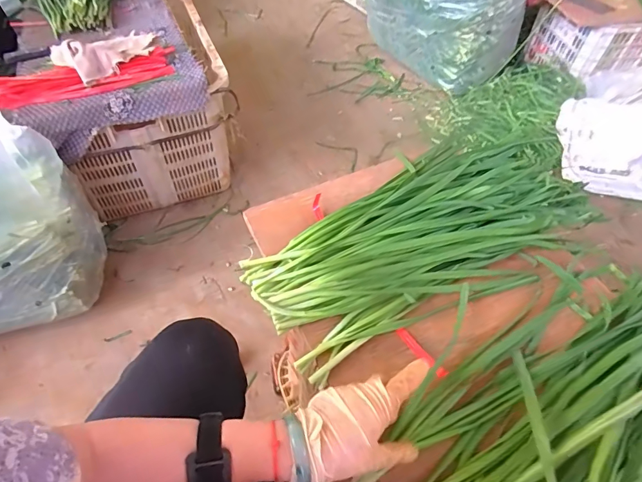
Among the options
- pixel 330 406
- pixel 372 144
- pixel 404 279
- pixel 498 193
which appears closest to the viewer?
pixel 330 406

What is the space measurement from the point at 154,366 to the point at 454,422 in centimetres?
34.7

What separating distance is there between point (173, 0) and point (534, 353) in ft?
4.23

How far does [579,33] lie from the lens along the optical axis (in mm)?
1370

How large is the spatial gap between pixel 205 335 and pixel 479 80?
4.441 ft

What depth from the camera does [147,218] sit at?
113.2 cm

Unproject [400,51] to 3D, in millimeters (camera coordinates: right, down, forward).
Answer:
(289, -702, 1538)

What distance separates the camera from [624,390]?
1.439ft

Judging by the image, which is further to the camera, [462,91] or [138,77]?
[462,91]

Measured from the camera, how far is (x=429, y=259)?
55.4cm

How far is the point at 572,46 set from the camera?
55.61 inches

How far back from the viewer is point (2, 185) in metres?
0.68

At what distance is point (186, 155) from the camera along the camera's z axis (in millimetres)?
1030

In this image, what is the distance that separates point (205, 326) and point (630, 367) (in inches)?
18.58

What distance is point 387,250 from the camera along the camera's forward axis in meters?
0.56

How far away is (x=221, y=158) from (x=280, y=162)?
29.8 centimetres

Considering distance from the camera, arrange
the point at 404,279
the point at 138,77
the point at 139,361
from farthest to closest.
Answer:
the point at 138,77
the point at 404,279
the point at 139,361

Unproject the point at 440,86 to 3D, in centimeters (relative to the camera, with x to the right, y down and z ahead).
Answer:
(42.8, -56.2, 151.7)

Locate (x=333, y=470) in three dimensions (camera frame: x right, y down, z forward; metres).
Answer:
(0.010, 0.200, 0.358)

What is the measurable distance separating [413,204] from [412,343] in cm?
21.0

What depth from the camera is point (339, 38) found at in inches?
69.01

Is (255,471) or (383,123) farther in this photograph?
(383,123)

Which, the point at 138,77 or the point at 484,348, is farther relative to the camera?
the point at 138,77
